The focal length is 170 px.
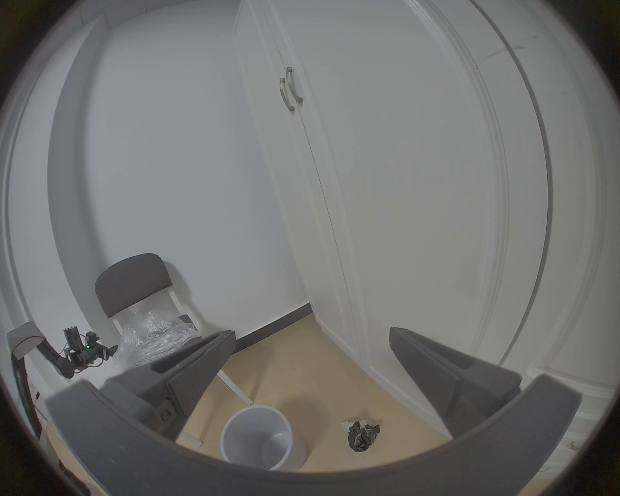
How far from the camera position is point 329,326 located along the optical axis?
761 mm

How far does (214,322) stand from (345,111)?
44.11 inches

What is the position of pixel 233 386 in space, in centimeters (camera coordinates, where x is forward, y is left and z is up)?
(53.9, 32.1, -57.9)

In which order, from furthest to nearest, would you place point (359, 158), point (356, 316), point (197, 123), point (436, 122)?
point (197, 123) > point (356, 316) > point (359, 158) > point (436, 122)

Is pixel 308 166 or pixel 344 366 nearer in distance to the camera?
pixel 308 166

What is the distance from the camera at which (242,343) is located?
95.8cm

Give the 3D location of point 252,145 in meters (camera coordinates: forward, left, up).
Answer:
(0.820, 0.325, 0.584)

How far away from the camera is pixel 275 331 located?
1.060 metres

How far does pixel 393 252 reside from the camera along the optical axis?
0.913 feet

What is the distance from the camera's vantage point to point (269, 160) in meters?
0.626

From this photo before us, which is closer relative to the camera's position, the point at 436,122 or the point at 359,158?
the point at 436,122

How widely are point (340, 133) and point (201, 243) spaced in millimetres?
834

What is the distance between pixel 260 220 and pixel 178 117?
76.3 cm

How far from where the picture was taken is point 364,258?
1.178ft

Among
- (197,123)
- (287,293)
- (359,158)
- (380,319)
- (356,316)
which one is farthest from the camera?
(287,293)

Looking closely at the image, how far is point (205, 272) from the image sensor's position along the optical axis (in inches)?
32.09

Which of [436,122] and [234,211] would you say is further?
[234,211]

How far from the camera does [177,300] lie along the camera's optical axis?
2.267 feet

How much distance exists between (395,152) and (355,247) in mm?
220

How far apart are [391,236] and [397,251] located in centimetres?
2.7

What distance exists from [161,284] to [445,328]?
40.72 inches

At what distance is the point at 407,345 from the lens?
71 mm

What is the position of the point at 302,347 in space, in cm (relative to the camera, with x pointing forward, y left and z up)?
(88.4, 4.1, -57.7)
